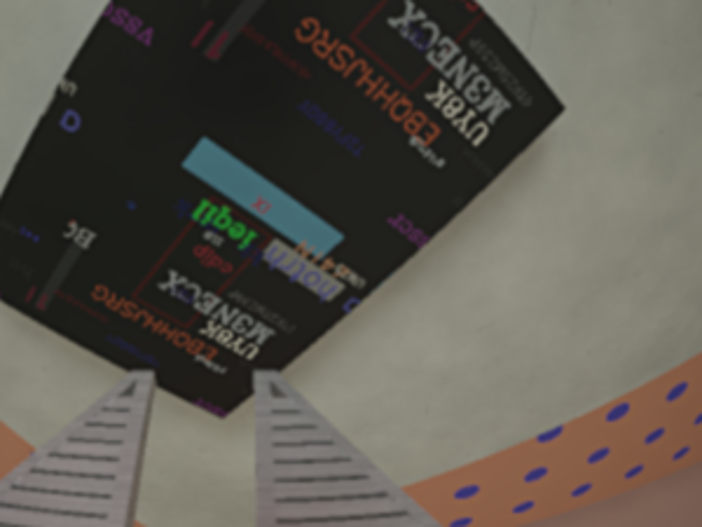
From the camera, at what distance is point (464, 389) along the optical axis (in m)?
0.262

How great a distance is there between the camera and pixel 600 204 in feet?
0.678

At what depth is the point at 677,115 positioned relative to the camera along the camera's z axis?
0.613 feet

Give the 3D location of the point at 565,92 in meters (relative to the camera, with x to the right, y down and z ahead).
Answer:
(0.081, -0.062, 0.175)

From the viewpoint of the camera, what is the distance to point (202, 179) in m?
0.159

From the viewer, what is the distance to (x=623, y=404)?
0.301 m

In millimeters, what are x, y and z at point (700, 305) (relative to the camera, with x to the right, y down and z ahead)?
(208, 23, 259)

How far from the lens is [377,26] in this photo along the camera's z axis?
0.140m

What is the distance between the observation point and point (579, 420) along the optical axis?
0.990 feet

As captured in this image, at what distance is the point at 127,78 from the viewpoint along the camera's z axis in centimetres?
13.6
